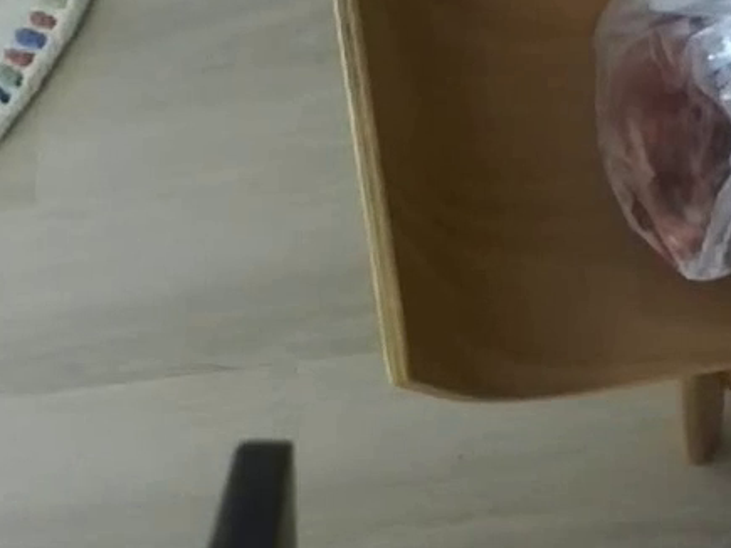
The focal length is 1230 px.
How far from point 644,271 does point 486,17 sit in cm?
14.3

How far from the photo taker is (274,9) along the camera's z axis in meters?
1.26

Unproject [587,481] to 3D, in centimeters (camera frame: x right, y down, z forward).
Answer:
(19.4, 18.2, 106.5)

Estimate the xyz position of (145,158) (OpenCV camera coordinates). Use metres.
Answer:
(-0.223, -0.116, 1.265)

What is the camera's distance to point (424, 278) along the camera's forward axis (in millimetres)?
527

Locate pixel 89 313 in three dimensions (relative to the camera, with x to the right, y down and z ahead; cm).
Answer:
(-27.5, 4.0, 123.6)

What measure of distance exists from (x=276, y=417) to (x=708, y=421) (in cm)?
39.0

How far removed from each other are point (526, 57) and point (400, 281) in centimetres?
14.4

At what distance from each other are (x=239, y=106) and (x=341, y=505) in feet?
1.34

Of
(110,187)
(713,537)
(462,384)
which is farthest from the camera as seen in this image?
(110,187)

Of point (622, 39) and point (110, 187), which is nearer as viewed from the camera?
point (622, 39)

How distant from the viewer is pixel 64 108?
131.8 centimetres

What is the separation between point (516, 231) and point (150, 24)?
83.2cm

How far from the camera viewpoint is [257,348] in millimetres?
1162

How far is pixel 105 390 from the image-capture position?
3.962ft

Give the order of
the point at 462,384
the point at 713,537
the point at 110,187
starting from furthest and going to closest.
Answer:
the point at 110,187
the point at 713,537
the point at 462,384

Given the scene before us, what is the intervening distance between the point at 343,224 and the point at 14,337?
36.8 cm

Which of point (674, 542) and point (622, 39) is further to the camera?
point (674, 542)

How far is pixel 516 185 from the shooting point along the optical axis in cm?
57.3

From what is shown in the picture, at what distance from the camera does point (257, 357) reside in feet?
3.81

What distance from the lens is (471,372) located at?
0.53 meters

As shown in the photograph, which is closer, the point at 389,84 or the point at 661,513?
the point at 389,84

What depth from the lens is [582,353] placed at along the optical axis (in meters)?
0.56
